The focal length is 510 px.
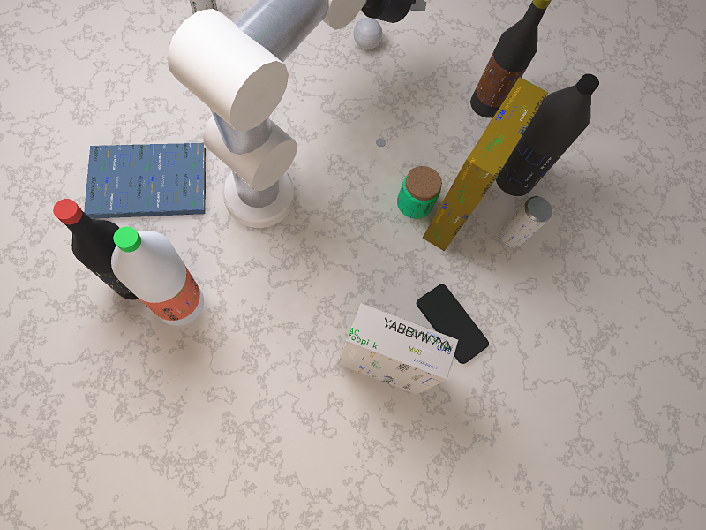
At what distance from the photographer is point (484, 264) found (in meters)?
1.031

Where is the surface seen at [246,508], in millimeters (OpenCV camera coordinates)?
(-176, 402, 840)

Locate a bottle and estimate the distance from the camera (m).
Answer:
(508, 61), 0.996 m

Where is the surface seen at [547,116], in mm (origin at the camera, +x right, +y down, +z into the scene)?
(336, -257, 878)

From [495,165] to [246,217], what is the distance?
0.476m

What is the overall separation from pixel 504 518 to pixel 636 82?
1.042 meters

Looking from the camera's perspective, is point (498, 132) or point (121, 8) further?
point (121, 8)

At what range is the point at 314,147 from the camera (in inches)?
42.81

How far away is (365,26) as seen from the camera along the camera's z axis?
1133 mm

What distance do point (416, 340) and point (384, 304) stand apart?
0.780ft

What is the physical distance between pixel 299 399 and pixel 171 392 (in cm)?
22.4

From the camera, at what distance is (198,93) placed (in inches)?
25.90

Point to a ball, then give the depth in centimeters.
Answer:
(367,33), 113.5 centimeters

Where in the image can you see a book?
(146, 180)

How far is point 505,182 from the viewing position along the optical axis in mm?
1071

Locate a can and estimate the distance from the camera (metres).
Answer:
(526, 222), 0.945 metres

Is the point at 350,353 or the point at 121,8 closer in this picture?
the point at 350,353

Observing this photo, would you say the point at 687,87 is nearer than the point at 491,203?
No

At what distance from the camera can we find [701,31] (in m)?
1.315

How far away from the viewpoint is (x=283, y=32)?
698mm

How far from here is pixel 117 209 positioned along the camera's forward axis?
0.977 metres
